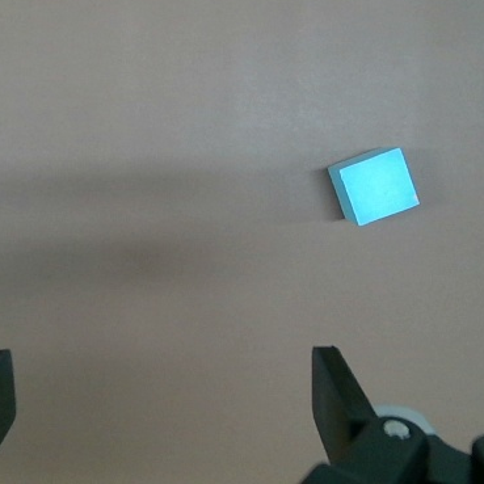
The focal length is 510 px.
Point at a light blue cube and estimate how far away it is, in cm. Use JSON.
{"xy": [373, 182], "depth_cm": 48.4}
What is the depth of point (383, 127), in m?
0.535
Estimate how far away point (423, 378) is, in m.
0.546
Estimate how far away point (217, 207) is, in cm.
54.9
